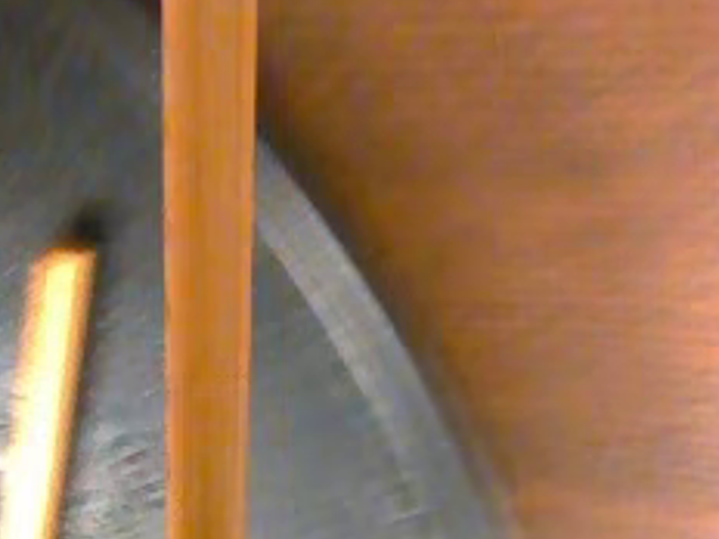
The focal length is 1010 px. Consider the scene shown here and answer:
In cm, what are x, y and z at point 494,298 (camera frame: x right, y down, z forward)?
(1.8, 0.4, 14.6)

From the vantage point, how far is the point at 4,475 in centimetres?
17.7

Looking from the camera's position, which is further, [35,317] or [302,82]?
[35,317]

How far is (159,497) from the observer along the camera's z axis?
170 millimetres

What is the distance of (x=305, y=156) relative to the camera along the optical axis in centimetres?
14.4

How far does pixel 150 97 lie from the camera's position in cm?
14.2

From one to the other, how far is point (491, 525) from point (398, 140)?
0.061 m

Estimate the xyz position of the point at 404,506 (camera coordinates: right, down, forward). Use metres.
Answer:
(0.006, 0.037, 0.159)

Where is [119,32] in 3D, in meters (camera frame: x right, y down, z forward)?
(-0.033, -0.033, 0.136)

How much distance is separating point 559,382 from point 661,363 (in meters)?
0.014

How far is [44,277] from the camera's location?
15.9cm

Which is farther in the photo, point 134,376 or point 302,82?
point 134,376

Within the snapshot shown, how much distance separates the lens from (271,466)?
161 millimetres

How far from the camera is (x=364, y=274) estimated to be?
14.3 centimetres

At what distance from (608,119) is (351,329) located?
0.142 feet

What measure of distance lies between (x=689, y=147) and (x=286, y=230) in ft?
0.169

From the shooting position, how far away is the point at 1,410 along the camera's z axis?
0.171m

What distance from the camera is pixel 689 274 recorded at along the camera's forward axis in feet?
0.456

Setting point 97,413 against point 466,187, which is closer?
point 466,187

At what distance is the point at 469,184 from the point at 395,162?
1.0 cm
